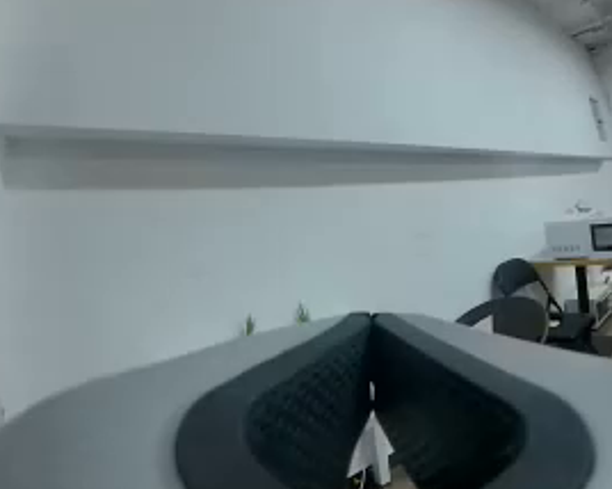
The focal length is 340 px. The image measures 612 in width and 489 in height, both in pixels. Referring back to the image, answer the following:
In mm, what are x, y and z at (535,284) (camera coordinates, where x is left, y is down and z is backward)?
(-1485, 337, -2025)

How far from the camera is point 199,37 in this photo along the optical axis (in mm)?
1025

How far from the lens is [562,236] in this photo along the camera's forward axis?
1.89 m

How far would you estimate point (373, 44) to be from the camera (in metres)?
1.39

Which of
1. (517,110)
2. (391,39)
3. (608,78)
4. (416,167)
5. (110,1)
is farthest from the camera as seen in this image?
(608,78)

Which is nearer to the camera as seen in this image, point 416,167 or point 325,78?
point 325,78

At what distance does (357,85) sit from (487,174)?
1.21 m

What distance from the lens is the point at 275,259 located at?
4.391 feet

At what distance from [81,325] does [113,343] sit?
4.40 inches

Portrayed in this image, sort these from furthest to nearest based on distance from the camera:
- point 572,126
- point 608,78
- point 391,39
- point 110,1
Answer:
1. point 608,78
2. point 572,126
3. point 391,39
4. point 110,1

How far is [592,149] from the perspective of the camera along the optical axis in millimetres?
2793

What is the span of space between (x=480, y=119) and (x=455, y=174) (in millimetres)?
368

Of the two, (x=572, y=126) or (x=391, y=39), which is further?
(x=572, y=126)

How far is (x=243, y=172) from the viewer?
1.28 m

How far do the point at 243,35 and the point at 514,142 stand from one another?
183.3 cm

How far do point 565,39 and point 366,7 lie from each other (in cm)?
328.6

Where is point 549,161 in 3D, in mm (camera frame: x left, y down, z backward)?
(-2129, -642, -2510)

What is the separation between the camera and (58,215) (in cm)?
100.5

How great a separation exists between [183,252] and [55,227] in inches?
16.18

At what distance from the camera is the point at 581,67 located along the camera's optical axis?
117.82 inches

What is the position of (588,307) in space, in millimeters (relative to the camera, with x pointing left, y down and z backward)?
(-1935, 563, -2013)

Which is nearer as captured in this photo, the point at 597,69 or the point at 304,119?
the point at 304,119

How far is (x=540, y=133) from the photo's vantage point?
84.74 inches
